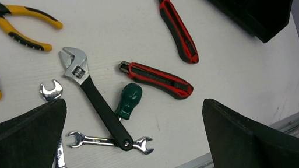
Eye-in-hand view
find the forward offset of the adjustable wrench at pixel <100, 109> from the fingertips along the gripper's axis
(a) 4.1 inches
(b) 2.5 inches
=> (a)
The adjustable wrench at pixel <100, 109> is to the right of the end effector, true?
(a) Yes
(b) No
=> (b)
